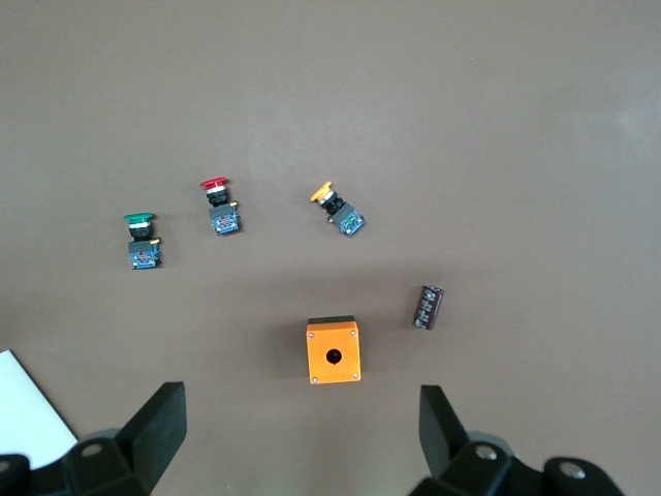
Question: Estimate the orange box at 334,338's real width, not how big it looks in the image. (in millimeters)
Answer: 71

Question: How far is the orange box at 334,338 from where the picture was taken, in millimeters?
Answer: 558

